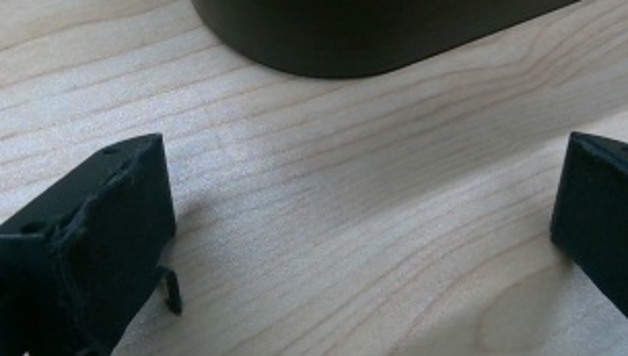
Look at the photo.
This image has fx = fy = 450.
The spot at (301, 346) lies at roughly 3.6 in from the camera.
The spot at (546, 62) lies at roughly 4.6 in from the camera.
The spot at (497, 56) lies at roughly 4.6 in from the camera.
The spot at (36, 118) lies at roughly 4.4 in from the camera.
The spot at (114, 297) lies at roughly 2.8 in from the camera.
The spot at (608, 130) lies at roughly 4.2 in from the camera.
